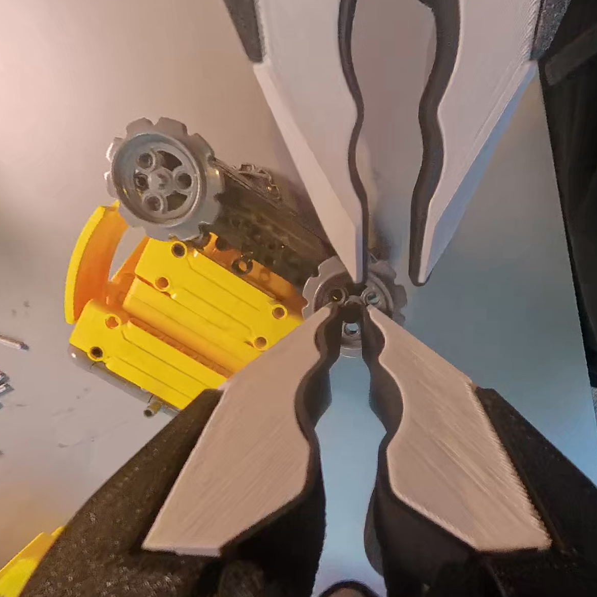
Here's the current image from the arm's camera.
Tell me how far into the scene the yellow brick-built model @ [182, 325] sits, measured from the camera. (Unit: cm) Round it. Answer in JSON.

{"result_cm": 19}

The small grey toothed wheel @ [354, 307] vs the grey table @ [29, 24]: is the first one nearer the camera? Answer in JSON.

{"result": true}

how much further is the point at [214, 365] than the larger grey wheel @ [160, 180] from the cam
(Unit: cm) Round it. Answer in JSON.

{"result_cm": 3}

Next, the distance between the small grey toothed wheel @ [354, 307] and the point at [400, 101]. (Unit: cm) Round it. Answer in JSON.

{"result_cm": 16}

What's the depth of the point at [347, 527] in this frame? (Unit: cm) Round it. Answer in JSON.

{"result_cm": 33}

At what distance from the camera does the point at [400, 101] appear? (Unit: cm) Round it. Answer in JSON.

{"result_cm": 25}

